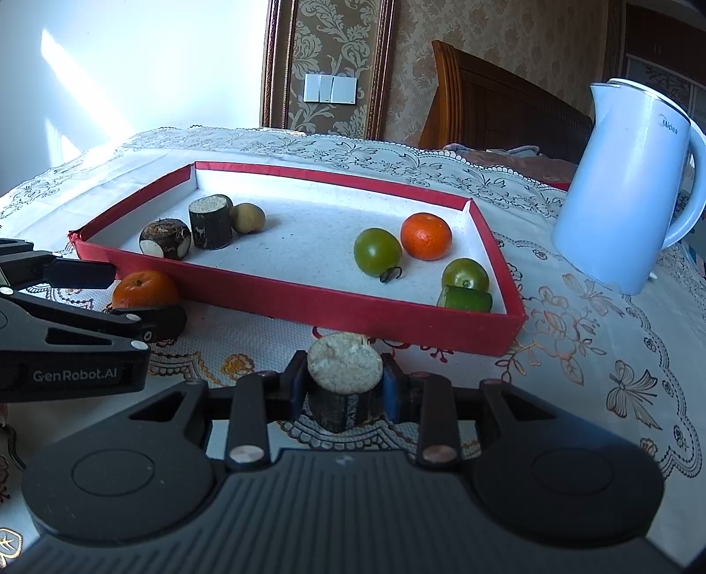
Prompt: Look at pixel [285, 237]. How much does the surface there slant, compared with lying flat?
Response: 1 deg

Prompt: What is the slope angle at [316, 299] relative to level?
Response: 80 deg

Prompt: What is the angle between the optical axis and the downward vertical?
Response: 53 deg

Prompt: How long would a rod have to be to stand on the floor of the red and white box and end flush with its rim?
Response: 32 millimetres

